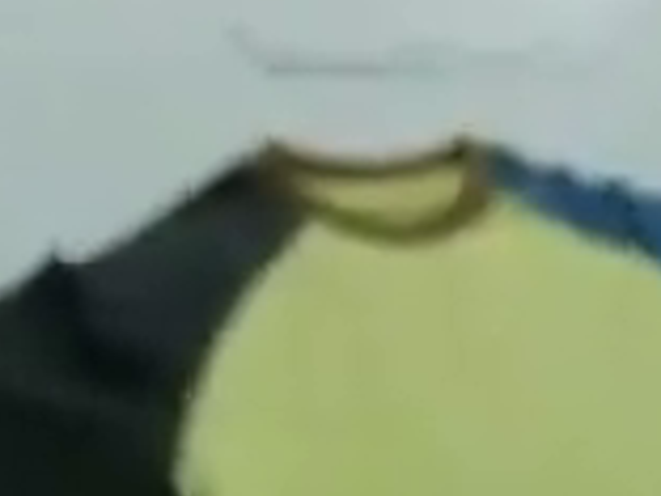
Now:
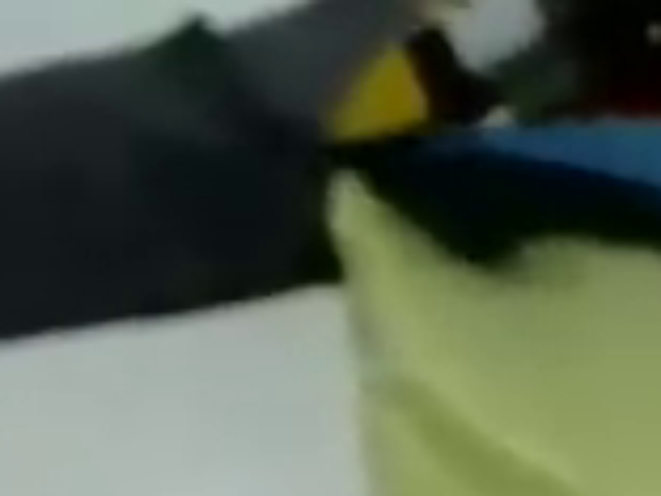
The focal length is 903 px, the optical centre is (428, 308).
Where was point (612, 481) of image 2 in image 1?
out of view
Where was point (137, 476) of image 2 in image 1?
out of view
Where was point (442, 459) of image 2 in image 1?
out of view
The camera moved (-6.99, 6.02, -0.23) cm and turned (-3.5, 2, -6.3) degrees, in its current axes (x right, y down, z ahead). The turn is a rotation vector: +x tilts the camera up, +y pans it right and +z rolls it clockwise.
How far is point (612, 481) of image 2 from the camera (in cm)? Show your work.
Same point in image 1: out of view, so can't triangulate
Depth by eye: about 29.1 cm
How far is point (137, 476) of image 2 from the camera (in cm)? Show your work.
Same point in image 1: out of view, so can't triangulate
Depth by eye: about 23.5 cm
